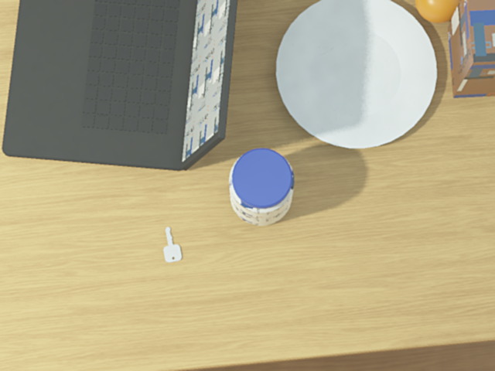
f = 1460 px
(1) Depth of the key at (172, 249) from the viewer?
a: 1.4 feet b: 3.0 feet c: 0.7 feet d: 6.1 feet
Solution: d
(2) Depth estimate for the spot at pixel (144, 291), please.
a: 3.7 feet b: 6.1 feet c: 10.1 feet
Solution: b
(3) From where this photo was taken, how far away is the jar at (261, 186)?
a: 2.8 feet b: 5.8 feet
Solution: b
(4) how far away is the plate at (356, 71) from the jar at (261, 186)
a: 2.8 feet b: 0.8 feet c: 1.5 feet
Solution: b
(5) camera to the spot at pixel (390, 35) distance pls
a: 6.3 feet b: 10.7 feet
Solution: a
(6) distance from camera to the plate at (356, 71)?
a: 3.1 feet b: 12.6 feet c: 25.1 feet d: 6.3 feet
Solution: d
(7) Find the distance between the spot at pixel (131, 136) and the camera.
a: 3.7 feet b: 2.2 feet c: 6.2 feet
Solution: c
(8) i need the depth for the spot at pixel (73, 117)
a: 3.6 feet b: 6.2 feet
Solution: b
